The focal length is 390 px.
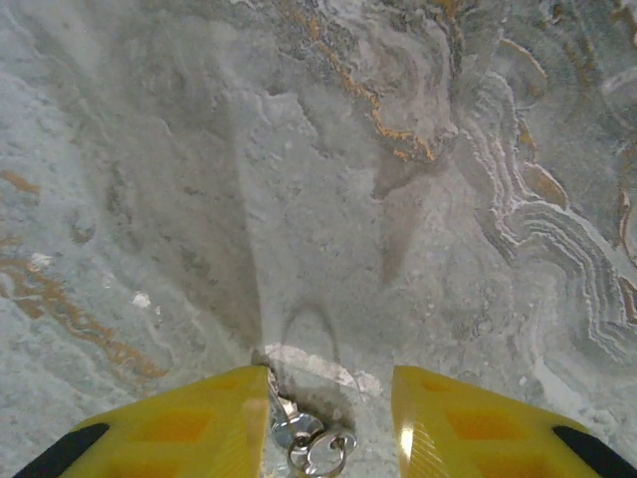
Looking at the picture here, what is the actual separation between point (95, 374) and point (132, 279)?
0.027m

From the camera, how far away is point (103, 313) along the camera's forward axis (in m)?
0.087

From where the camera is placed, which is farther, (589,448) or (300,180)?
(300,180)

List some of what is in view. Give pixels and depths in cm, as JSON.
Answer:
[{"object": "marble table", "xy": [199, 149], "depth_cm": 8.0}, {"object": "key", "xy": [297, 435], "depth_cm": 10.7}]

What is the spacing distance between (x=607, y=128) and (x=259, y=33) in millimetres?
84

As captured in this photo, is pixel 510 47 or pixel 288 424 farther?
pixel 288 424

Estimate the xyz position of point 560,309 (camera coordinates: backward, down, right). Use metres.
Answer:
(-0.108, 0.019, 0.068)

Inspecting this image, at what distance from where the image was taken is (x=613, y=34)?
0.086 metres

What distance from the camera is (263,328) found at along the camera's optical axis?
0.095 meters

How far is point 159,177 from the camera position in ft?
0.263

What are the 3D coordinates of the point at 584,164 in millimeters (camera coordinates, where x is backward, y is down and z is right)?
(-95, -18, 66)

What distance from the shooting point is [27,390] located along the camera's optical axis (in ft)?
0.295

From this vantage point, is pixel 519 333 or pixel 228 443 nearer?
pixel 228 443

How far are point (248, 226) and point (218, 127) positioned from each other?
2.2 cm

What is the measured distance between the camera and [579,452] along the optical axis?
56 millimetres

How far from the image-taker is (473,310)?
10.3 cm

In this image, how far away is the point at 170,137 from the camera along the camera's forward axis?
78 mm

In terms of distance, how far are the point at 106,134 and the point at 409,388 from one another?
7.8 centimetres
